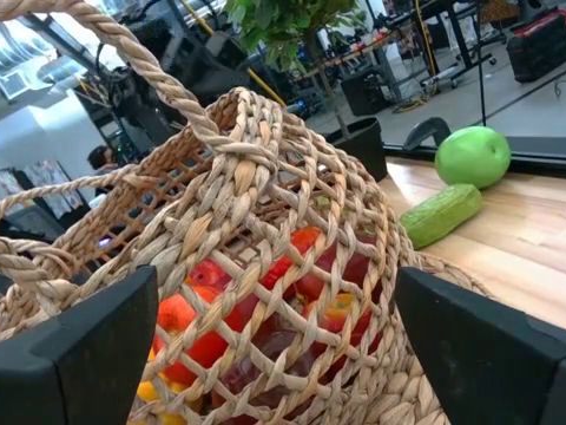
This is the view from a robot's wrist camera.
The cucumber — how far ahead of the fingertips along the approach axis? 0.311 m
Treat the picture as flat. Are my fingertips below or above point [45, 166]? below
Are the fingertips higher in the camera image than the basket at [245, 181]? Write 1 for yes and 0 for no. 0
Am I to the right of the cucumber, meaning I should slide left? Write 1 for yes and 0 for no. 0
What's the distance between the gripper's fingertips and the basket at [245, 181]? 0.074 m
